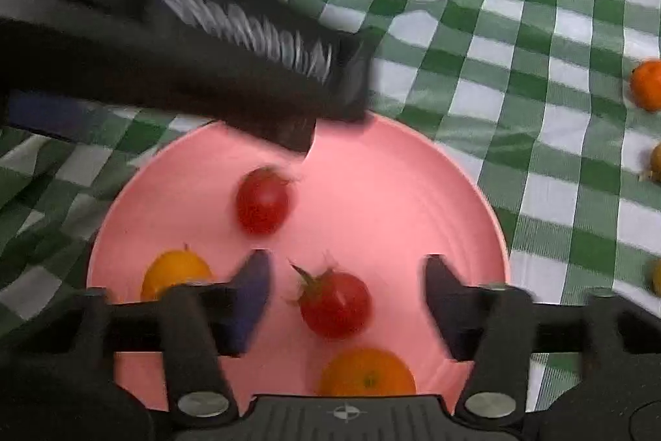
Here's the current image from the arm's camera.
Between the orange at (362, 372) and the red tomato at (264, 199), the object deeper in the scene is the red tomato.
The width of the red tomato at (264, 199) is 3 centimetres.
